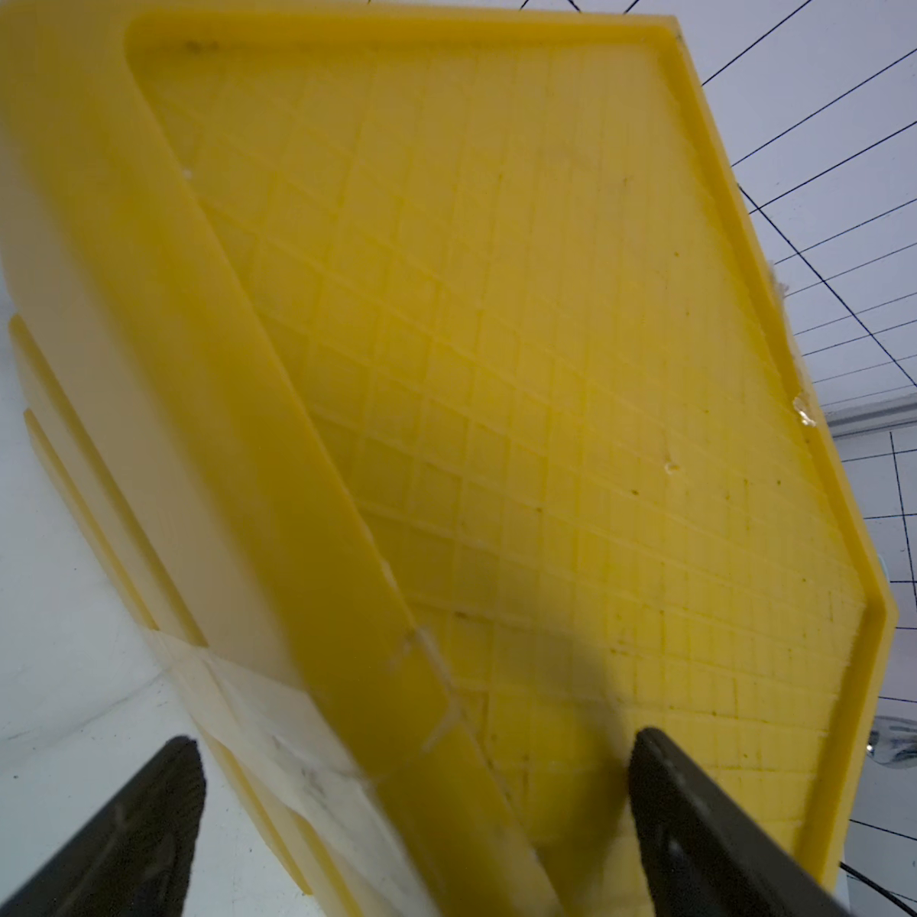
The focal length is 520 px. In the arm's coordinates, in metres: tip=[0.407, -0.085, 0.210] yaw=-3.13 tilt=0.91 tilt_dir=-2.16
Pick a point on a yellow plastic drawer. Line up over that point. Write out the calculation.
Yellow plastic drawer: pixel (431, 437)
Going straight down, the gripper lands at: (401, 751)
Error right in the image ≈ -0.009 m (measured in the arm's xy plane; from this camera angle, the point appears right of the landing spot)
Error up in the image ≈ 0.049 m
Image right, in the arm's axes = (cos(yaw), sin(yaw)) = (cos(-3.13), sin(-3.13)) = (-1.000, -0.012)
Image up, in the arm's axes = (-sin(yaw), cos(yaw)) = (0.012, -1.000)
Move = error right × image right + error up × image up = -0.009 × (-1.000, -0.012) + 0.049 × (0.012, -1.000) = (0.010, -0.049) m
Goal = tip + move = (0.407, -0.085) + (0.010, -0.049) = (0.417, -0.134) m
Distance to move = √(0.010² + (-0.049)²) = 0.050 m
Lined up before the move (within 0.02 m)? 0.050 ≥ 0.02, so no
